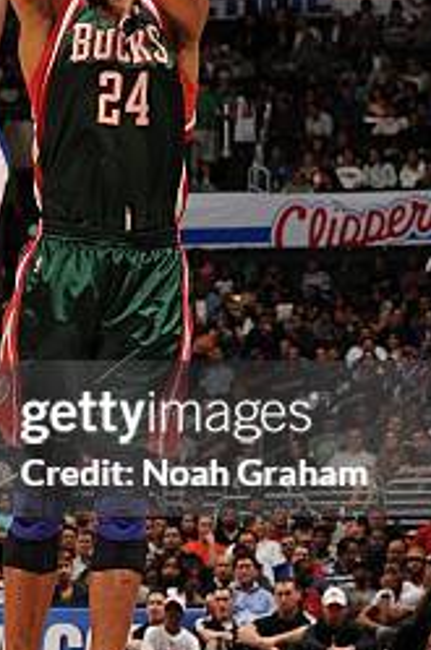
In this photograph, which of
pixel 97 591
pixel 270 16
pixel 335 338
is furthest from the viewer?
pixel 270 16

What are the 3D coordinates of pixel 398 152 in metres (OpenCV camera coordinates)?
(2.47, -2.33, 31.33)

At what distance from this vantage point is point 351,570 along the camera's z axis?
21.3 meters

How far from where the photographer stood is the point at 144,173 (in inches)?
313

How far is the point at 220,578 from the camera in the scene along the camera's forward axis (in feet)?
70.5

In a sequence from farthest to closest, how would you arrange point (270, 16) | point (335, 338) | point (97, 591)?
point (270, 16) > point (335, 338) > point (97, 591)

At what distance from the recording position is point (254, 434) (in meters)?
21.9

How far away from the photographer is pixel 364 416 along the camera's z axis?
21999 mm

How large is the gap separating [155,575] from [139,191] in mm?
13832

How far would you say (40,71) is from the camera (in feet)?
25.8

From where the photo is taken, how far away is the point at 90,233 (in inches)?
312

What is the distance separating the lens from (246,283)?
95.9 ft

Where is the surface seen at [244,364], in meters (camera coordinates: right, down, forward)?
(0.28, 0.38, 22.62)

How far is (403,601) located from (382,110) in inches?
504

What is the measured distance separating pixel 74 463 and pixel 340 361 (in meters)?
11.3

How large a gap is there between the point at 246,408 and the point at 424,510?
199 centimetres

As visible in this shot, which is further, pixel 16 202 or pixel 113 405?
pixel 16 202

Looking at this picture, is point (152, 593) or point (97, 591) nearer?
point (97, 591)

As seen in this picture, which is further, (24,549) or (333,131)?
(333,131)

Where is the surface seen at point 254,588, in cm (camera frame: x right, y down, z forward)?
(35, 235, 2097)

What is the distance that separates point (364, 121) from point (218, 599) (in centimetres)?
1293

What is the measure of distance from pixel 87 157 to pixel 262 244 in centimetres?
2173

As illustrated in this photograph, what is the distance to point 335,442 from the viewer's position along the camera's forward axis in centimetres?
2180
